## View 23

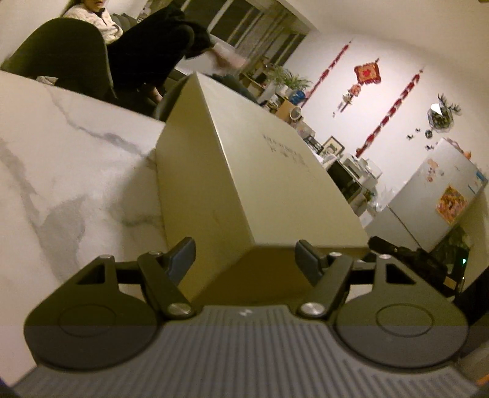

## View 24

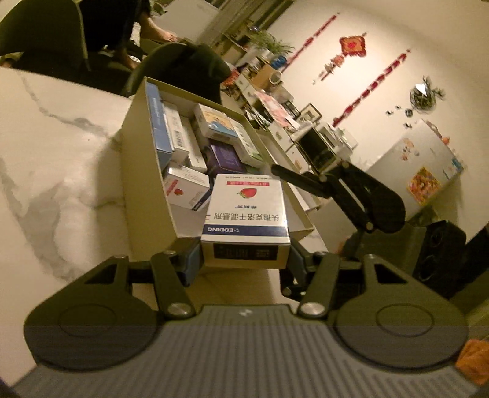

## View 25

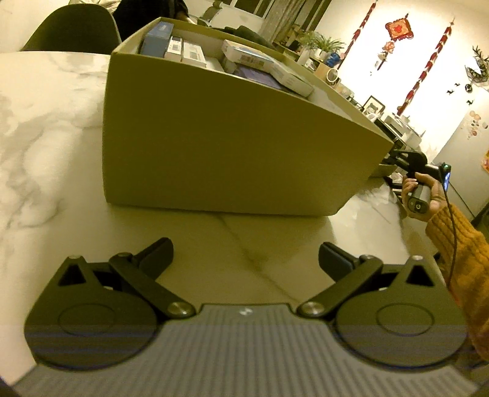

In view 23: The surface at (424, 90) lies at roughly 6.0 ft from the camera.
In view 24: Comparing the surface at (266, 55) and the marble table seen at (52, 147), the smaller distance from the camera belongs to the marble table seen at (52, 147).
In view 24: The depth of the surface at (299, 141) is 8.0 ft.
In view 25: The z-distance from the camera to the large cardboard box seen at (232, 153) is 0.5 ft.
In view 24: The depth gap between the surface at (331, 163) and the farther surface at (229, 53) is 5.4 ft.
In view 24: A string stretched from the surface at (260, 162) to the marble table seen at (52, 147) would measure 1.1 ft.
